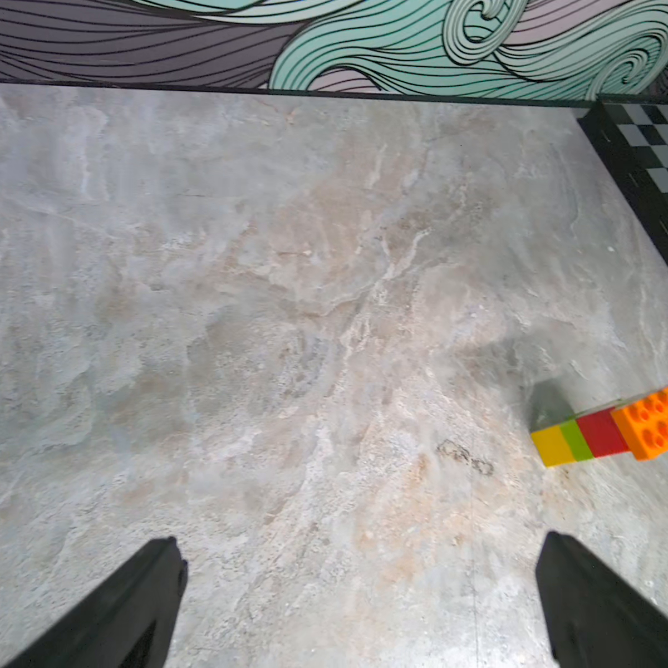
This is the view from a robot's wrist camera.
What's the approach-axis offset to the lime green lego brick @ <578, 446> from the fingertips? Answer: Roughly 17.8 cm.
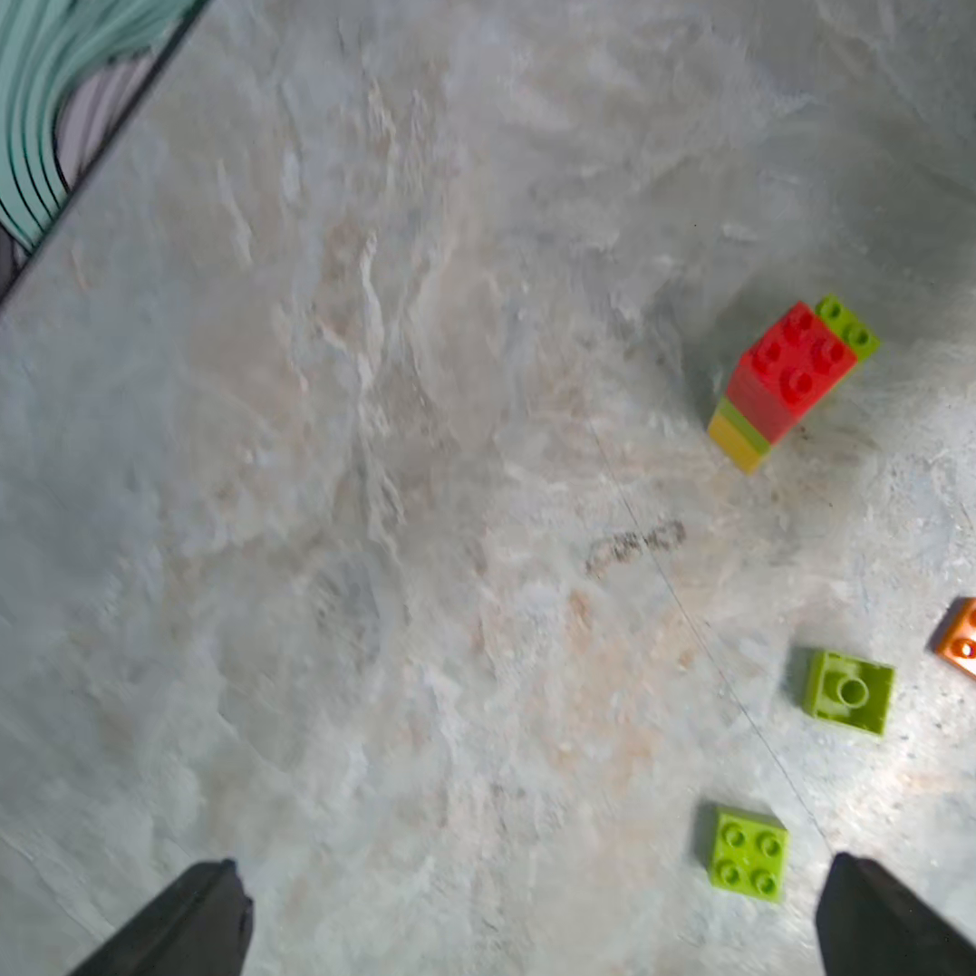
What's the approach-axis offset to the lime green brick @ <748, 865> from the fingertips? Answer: Roughly 13.6 cm.
